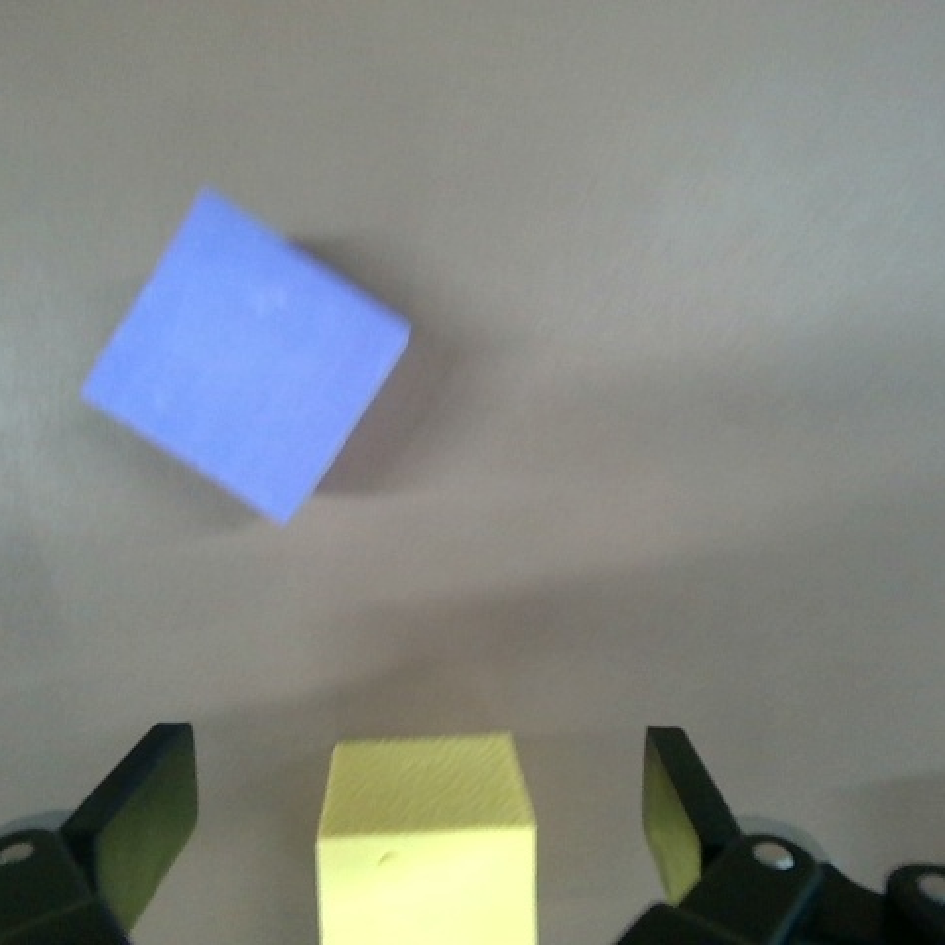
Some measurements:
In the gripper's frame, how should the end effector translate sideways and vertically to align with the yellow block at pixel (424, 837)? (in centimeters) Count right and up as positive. -0.2, -4.1
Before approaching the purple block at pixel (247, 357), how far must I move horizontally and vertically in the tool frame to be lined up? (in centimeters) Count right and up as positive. -4.4, 9.0
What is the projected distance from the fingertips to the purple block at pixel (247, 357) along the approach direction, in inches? 1.3
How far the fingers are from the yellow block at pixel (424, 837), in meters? 0.059
